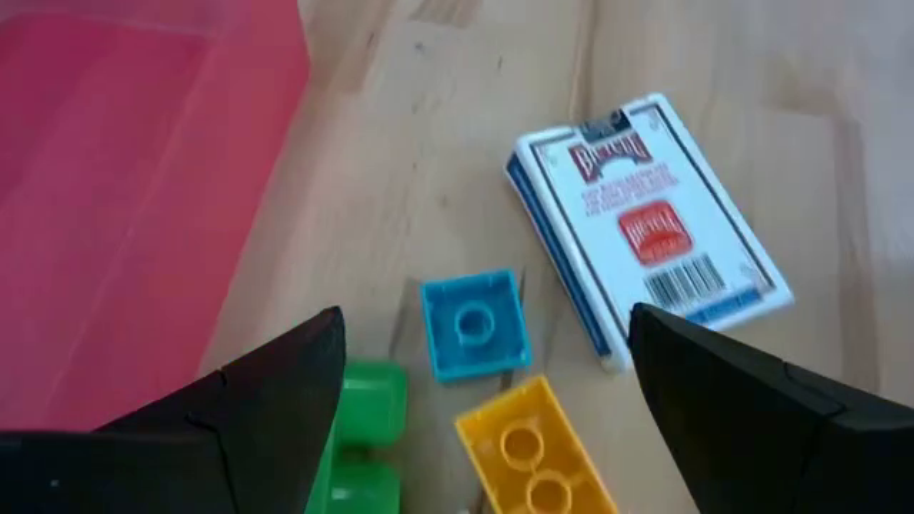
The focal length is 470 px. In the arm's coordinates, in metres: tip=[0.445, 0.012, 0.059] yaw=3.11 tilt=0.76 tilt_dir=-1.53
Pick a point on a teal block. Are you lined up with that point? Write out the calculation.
Teal block: at (474, 327)
Spot straight below the gripper: (497, 365)
Gap right in the image ≈ -0.006 m
Gap up in the image ≈ 0.013 m
Image right, in the arm's axes = (cos(yaw), sin(yaw)) = (cos(3.11), sin(3.11)) = (-1.000, 0.032)
Image up, in the arm's axes = (-sin(yaw), cos(yaw)) = (-0.032, -1.000)
Move = gap right * image right + gap up * image up = -0.006 * (-1.000, 0.032) + 0.013 * (-0.032, -1.000) = (0.006, -0.013) m
New position = tip + move = (0.445, 0.012) + (0.006, -0.013) = (0.451, -0.001) m
Length of the move = sqrt(0.006^2 + (-0.013)^2) = 0.014 m
Lined up (within 0.02 m)? 0.014 < 0.02, so yes
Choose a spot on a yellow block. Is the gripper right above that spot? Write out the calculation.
Yellow block: at (531, 450)
Spot straight below the gripper: (497, 365)
Gap right in the image ≈ 0.010 m
Gap up in the image ≈ -0.025 m
Image right, in the arm's axes = (cos(yaw), sin(yaw)) = (cos(3.11), sin(3.11)) = (-1.000, 0.032)
Image up, in the arm's axes = (-sin(yaw), cos(yaw)) = (-0.032, -1.000)
Move = gap right * image right + gap up * image up = 0.010 * (-1.000, 0.032) + (-0.025) * (-0.032, -1.000) = (-0.009, 0.025) m
New position = tip + move = (0.445, 0.012) + (-0.009, 0.025) = (0.436, 0.037) m
Length of the move = sqrt((-0.009)^2 + 0.025^2) = 0.027 m
Lined up (within 0.02 m)? 0.027 >= 0.02, so no
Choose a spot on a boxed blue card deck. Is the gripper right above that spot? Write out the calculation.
Boxed blue card deck: at (650, 227)
Spot straight below the gripper: (497, 365)
Gap right in the image ≈ 0.056 m
Gap up in the image ≈ 0.048 m
Image right, in the arm's axes = (cos(yaw), sin(yaw)) = (cos(3.11), sin(3.11)) = (-1.000, 0.032)
Image up, in the arm's axes = (-sin(yaw), cos(yaw)) = (-0.032, -1.000)
Move = gap right * image right + gap up * image up = 0.056 * (-1.000, 0.032) + 0.048 * (-0.032, -1.000) = (-0.058, -0.046) m
New position = tip + move = (0.445, 0.012) + (-0.058, -0.046) = (0.387, -0.034) m
Length of the move = sqrt((-0.058)^2 + (-0.046)^2) = 0.074 m
Lined up (within 0.02 m)? 0.074 >= 0.02, so no
